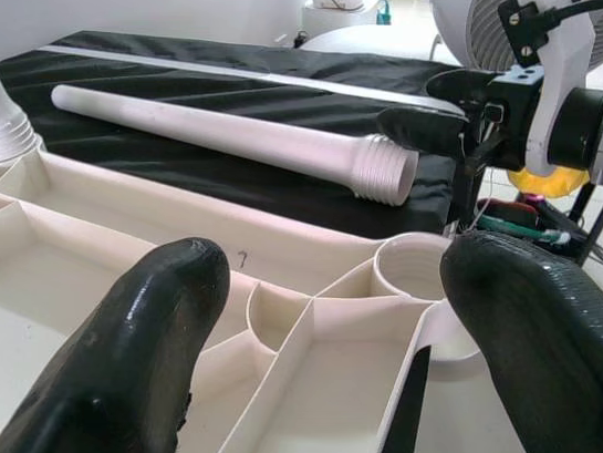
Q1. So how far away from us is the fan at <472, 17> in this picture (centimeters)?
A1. Somewhere near 46.1 cm.

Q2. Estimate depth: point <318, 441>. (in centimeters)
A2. 20.3 cm or so.

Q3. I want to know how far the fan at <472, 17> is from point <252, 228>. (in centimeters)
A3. The distance is about 33.9 cm.

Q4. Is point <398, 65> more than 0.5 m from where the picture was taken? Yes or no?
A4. Yes

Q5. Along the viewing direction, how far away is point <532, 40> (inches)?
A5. 10.5 in or so.

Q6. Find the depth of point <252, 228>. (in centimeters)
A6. Maybe 30.4 cm.

